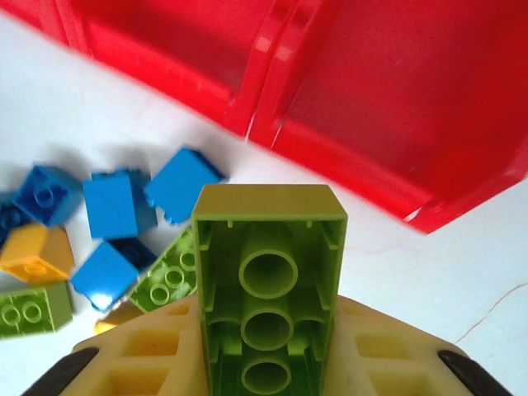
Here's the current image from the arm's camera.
Assess: is the blue lego at (114, 266) narrow enough for a finger spread of 0.72 in? Answer in JSON. Answer: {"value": false}
Is the orange-yellow brick at (37, 256) on the right-hand or left-hand side of the lime green brick at (169, 280) in this picture? Answer in JSON. Answer: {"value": "left"}
Taking the blue brick at (120, 212) as the reference point, is the orange-yellow brick at (37, 256) to the right or to the left in the picture? Answer in JSON. Answer: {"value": "left"}
From the blue lego at (114, 266) to the orange-yellow brick at (37, 256): what is the 3D move in camera-relative left/right, up/down and forward/back? [inches] Positive means right and down and forward. Answer in JSON. Answer: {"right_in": -2.1, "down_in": -0.2, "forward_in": 0.2}
